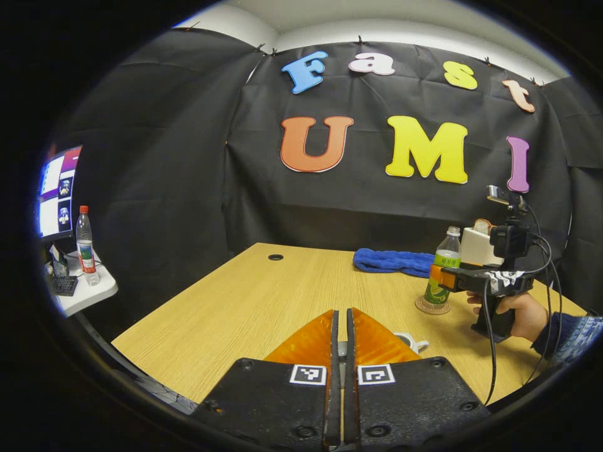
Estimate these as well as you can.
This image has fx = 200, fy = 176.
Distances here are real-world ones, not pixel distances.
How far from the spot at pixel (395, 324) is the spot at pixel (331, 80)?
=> 1.118 meters
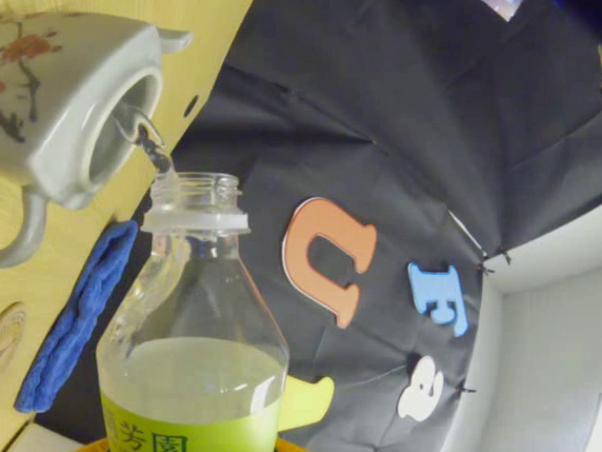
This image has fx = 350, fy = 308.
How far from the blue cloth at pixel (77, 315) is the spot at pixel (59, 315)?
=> 0.028 meters
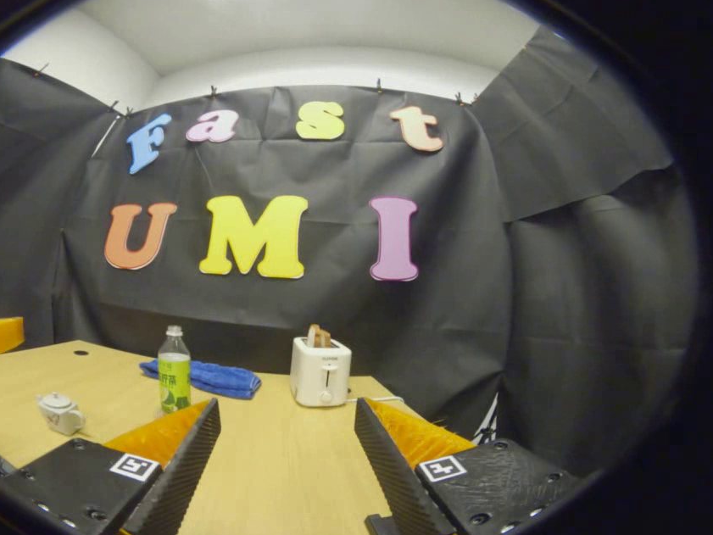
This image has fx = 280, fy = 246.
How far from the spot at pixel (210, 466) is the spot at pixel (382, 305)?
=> 0.683 meters
